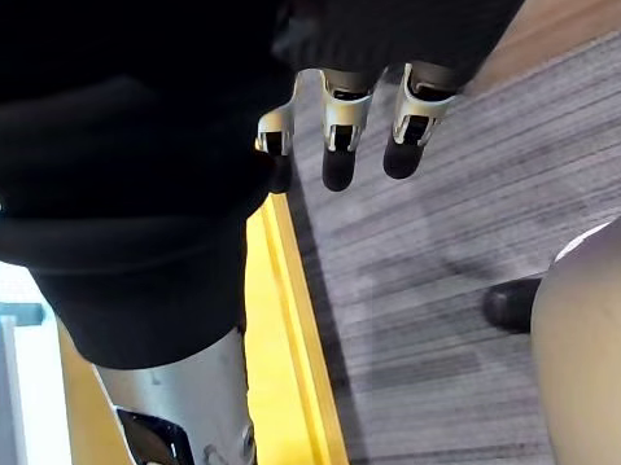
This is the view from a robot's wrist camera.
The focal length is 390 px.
1. please estimate depth for the surface at (201, 438)
Report lengths in centimetres. Digits only.
6.6
2. Farther one, the surface at (354, 90) or the surface at (415, 380)?
surface at (415, 380)
3. Does the surface at (552, 174) fall at a range of less than 100 cm from the camera?
yes
4. Judging from the image, how far is the surface at (437, 229) from the surface at (354, 90), in centimetres? Digits only.
52.9
5. Quick one: depth of the surface at (437, 229), in centimetres? Digits only.
62.6
6. Quick one: depth of the surface at (517, 434), in centimetres? Digits only.
53.1
7. depth of the surface at (523, 60)
Report lengths in centimetres. Digits only.
57.2
